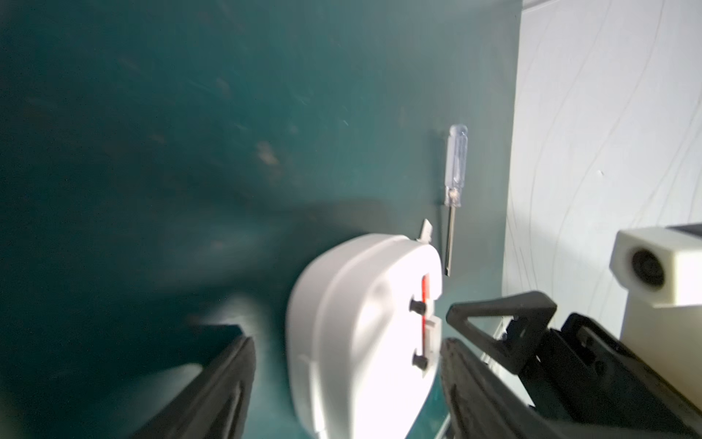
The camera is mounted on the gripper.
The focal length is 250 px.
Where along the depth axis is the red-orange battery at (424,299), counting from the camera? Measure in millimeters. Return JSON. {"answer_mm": 146}
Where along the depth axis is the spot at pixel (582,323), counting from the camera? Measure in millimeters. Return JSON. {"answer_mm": 185}
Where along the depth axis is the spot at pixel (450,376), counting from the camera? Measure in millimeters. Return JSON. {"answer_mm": 90}
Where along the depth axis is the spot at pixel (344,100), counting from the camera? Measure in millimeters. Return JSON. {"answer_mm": 126}
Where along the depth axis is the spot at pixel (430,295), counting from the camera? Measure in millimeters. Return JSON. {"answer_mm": 156}
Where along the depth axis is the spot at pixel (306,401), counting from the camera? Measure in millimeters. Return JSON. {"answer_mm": 104}
